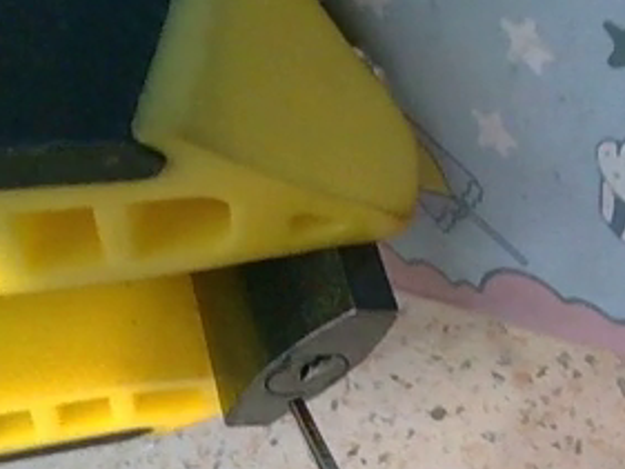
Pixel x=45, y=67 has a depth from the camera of 3.2 in.
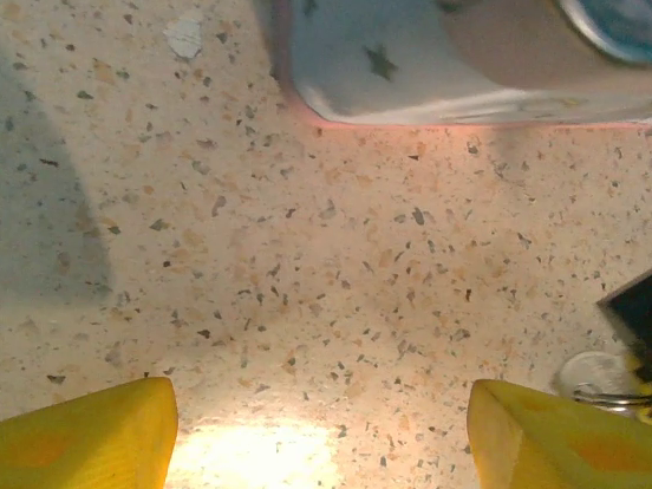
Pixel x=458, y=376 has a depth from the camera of 5.4 in.
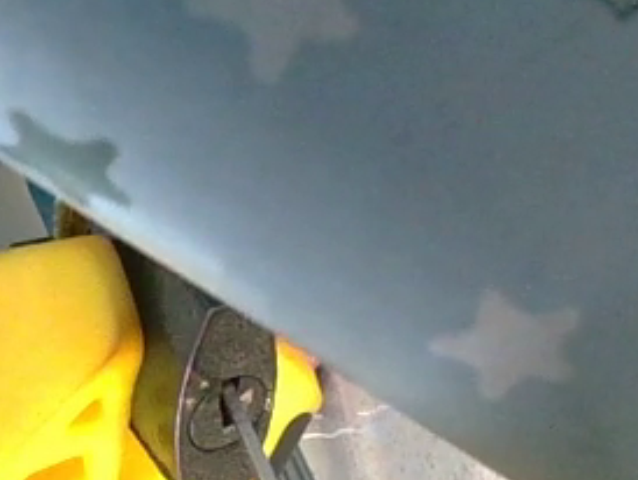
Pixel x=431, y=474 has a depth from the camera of 14.7 in.
